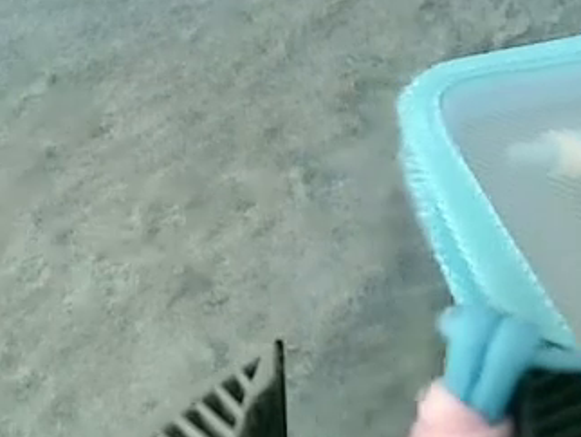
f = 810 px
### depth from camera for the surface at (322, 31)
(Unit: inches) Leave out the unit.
11.1

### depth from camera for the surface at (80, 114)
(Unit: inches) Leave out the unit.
11.5

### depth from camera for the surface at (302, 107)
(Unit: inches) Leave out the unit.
10.5

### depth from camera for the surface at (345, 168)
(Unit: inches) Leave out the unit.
9.9

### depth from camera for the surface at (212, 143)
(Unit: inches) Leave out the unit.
10.6

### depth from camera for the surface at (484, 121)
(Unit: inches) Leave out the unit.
7.6

